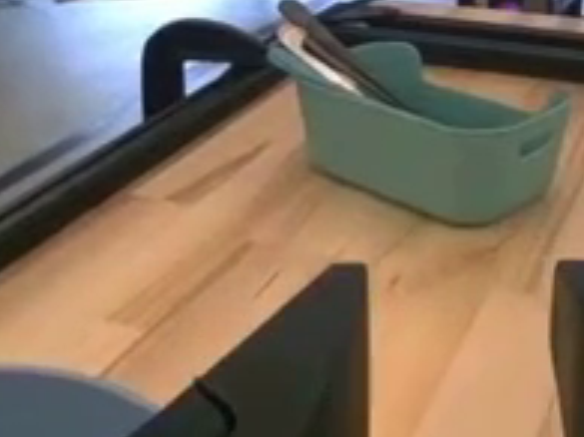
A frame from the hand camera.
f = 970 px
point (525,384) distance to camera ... 0.39 meters.
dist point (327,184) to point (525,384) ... 0.21 meters.
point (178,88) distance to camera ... 0.74 meters.
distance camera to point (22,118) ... 3.03 meters.
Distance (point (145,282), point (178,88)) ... 0.29 meters.
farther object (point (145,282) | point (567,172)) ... Point (567,172).
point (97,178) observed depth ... 0.56 meters.
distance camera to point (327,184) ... 0.57 meters.
